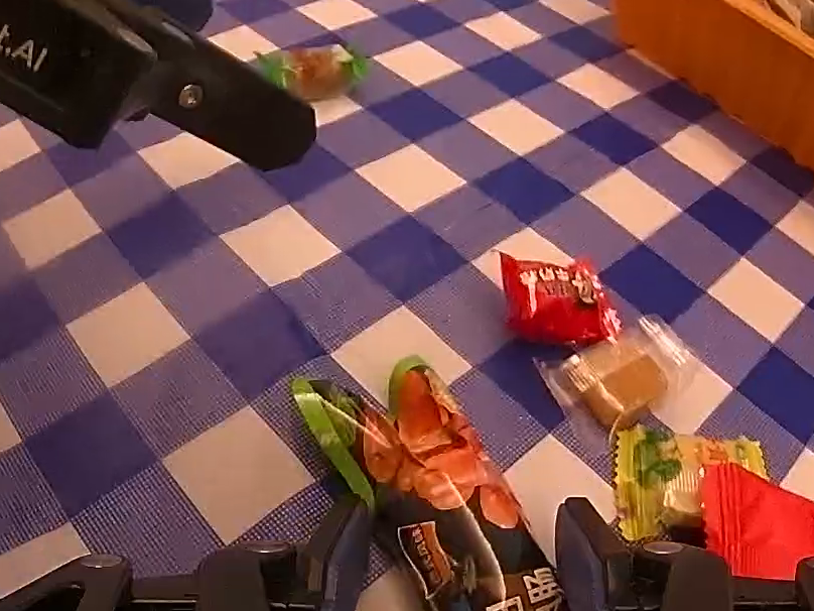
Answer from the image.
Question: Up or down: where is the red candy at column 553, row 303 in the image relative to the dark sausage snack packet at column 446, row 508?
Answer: up

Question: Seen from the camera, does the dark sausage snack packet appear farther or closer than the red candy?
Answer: closer

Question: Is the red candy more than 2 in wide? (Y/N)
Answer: N

